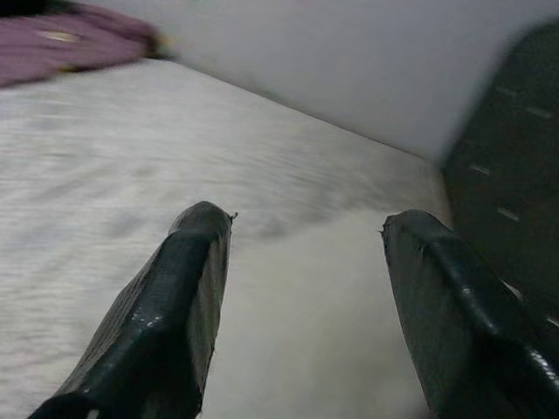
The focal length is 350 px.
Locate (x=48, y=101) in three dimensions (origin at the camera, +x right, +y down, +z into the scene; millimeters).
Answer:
(-601, -273, 925)

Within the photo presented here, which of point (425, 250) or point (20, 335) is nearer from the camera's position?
point (425, 250)

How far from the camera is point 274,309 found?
0.366 metres

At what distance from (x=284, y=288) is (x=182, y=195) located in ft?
1.389

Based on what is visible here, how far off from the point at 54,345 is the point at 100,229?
0.219 meters

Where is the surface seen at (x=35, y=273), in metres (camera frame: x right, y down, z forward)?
(-0.341, 0.094, 0.496)

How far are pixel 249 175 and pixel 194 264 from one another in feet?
2.710

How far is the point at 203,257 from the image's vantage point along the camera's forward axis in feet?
0.222

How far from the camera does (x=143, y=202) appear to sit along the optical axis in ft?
2.265

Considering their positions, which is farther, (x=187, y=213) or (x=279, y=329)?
(x=279, y=329)

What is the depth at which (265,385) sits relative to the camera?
0.298m

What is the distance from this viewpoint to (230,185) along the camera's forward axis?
0.826 meters

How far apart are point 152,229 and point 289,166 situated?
458mm

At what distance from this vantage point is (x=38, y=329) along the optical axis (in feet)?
1.428

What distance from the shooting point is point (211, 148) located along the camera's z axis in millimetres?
947

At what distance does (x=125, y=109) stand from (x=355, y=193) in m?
0.684

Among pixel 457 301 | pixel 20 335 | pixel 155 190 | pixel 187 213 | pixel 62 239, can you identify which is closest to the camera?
pixel 457 301

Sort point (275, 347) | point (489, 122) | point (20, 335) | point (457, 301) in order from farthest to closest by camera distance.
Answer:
point (489, 122) → point (20, 335) → point (275, 347) → point (457, 301)

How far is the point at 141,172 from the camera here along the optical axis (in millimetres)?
774

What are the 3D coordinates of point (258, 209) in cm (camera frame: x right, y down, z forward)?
(-4.4, 0.8, 77.9)

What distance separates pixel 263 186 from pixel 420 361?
790 millimetres

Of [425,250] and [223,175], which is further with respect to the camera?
[223,175]

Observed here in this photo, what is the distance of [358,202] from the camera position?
0.918 m
